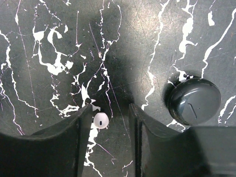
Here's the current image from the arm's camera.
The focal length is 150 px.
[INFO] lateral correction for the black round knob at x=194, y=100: right
